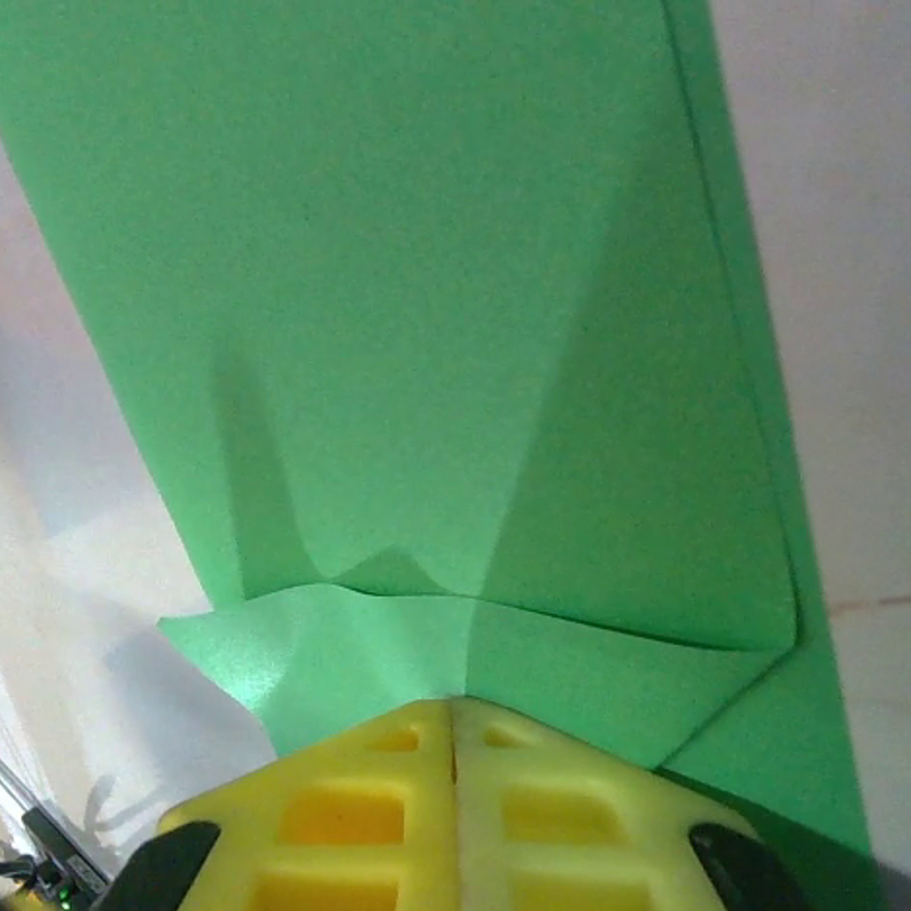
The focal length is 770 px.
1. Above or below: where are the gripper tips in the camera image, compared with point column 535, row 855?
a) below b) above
b)
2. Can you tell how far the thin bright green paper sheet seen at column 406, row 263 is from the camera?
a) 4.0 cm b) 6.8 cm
b)
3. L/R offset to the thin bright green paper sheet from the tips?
0.5 cm to the left
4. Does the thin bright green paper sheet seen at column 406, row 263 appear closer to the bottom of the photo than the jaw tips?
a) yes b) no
b)
